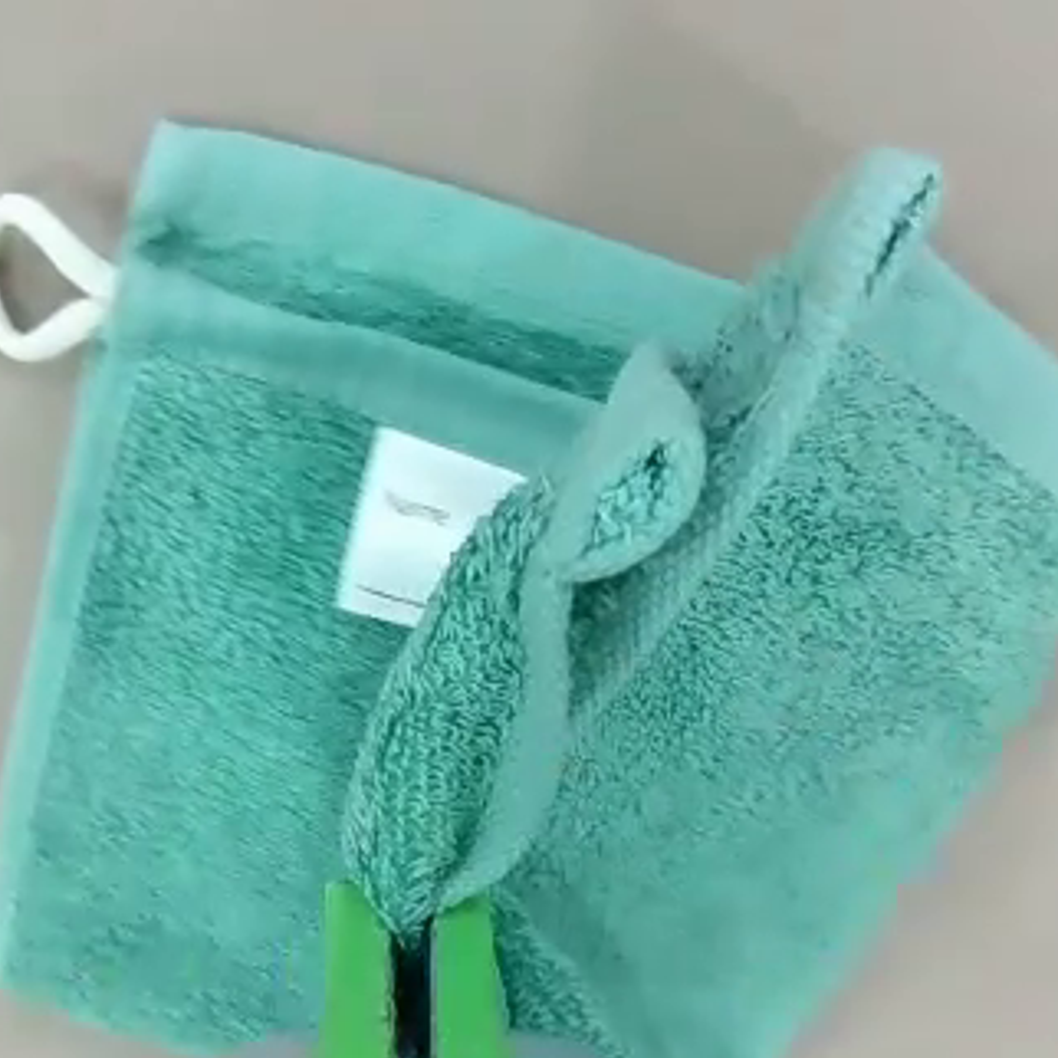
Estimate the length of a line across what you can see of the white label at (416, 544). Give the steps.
Real size ~ 3.2 cm
Opposite edges: (390, 622), (449, 451)
Size in the image = sqrt((449 - 390)**2 + (622 - 451)**2) = 181 px
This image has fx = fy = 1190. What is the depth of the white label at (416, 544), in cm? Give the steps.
Distance = focal length * real size / size in the image = 1190 * 3.2 / 181 = 21.0 cm
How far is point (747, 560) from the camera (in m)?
0.20
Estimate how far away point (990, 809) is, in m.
0.24
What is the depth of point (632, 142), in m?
0.19
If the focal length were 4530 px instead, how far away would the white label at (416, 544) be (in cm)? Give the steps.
Distance = focal length * real size / size in the image = 4530 * 3.2 / 181 = 80.1 cm
